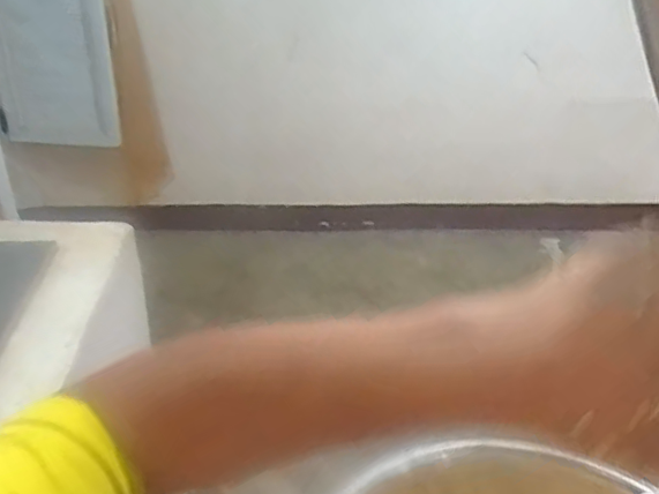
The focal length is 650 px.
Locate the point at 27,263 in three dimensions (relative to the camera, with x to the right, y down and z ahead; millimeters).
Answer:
(-605, 33, 1264)

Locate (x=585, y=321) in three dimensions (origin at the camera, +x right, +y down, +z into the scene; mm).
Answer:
(97, 29, 257)

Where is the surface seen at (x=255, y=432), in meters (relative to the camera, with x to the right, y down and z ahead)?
(-0.037, 0.092, 0.319)

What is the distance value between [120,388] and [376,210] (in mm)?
2526

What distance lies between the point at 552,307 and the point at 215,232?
8.682 ft

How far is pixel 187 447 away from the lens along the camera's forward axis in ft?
1.047

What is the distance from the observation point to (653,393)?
0.754 ft

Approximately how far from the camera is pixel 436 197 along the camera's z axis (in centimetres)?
273.4

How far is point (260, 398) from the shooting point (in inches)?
12.18

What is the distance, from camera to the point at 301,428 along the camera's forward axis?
32.1cm

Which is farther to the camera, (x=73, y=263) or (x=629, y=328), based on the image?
(x=73, y=263)

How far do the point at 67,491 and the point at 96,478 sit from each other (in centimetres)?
1.5

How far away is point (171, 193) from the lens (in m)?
2.764

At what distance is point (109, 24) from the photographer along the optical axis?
7.400 feet

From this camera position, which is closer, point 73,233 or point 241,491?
point 73,233

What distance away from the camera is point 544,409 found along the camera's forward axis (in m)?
0.260

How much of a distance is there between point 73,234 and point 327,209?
1.616 m

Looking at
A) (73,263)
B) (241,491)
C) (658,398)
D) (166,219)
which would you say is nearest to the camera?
(658,398)

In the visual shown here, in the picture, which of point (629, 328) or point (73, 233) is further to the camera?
point (73, 233)

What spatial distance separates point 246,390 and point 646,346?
0.169 m

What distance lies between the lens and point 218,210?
2.834 m

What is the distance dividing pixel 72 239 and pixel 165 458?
1.067m

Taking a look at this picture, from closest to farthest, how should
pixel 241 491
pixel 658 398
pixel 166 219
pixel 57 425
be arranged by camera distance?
pixel 658 398, pixel 57 425, pixel 241 491, pixel 166 219
